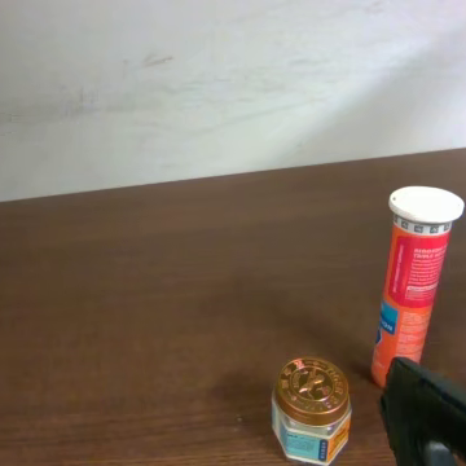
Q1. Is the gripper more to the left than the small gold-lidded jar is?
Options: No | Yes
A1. Yes

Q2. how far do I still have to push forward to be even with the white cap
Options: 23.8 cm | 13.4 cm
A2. 13.4 cm

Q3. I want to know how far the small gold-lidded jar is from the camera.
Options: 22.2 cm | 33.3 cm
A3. 22.2 cm

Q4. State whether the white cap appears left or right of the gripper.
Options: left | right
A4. right

